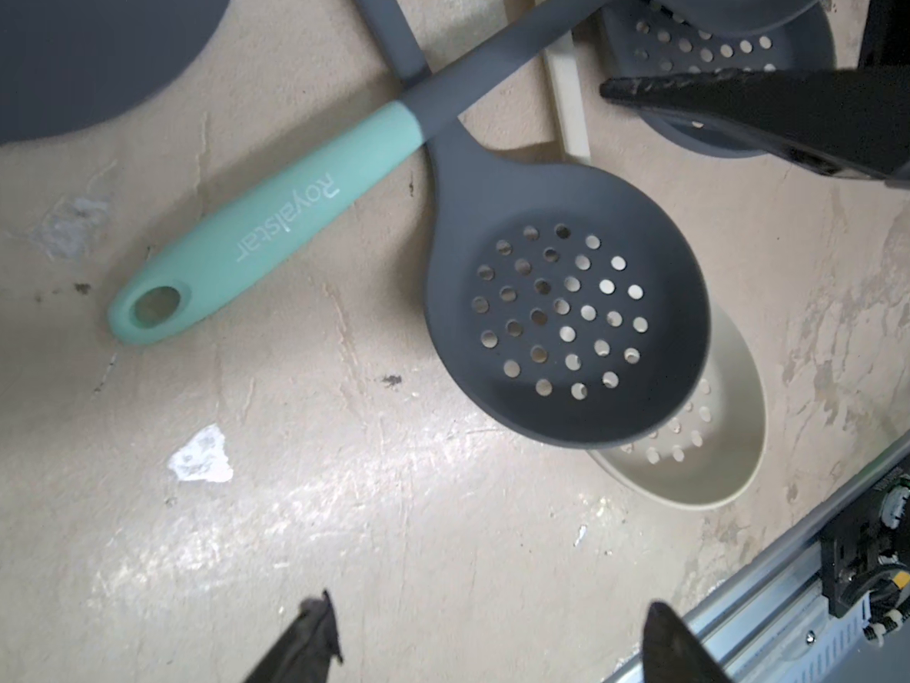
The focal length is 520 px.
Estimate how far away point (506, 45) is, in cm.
17.9
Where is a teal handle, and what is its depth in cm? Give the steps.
Position in the image: (234, 247)
Opposite edges: (116, 335), (412, 114)
Span in pixels = sqrt((412 - 116)^2 + (335 - 114)^2) = 369 px
Physical span: about 10.2 cm
Distance from the camera = focal length * physical span / span in pixels = 520 * 10.2 / 369 = 14.4 cm
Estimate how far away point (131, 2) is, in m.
0.133
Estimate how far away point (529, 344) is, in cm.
18.6
